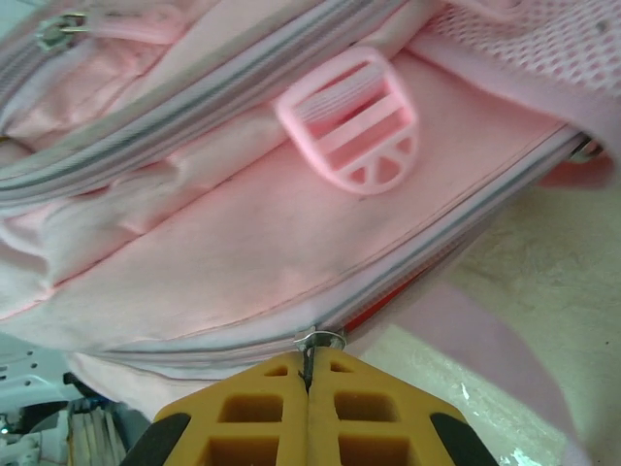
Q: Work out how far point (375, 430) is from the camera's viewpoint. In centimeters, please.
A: Somewhere near 5.9 centimeters.
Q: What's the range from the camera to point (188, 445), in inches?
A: That's 2.2 inches.
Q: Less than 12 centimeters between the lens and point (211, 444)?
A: Yep
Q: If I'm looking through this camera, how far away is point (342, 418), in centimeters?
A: Point (342, 418) sits about 7.2 centimeters away.
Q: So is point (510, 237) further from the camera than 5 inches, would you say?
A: Yep
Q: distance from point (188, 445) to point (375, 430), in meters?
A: Looks like 0.028 meters.
